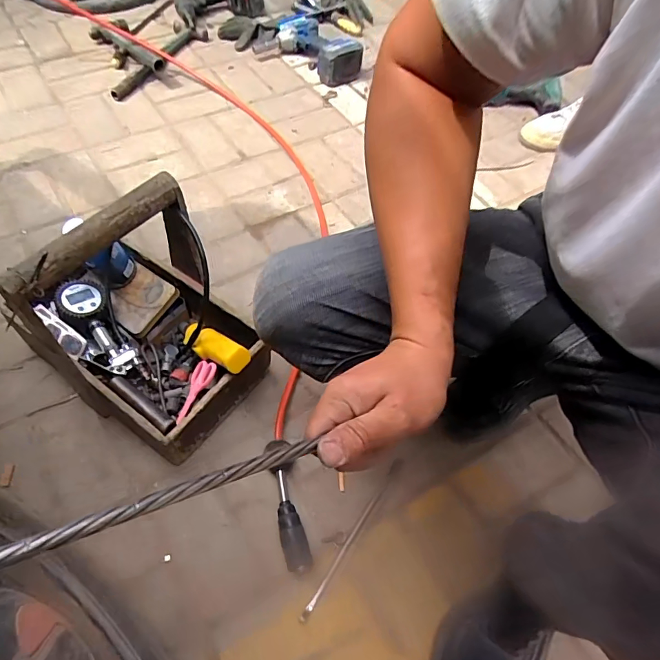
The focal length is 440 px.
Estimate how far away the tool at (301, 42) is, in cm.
115.6
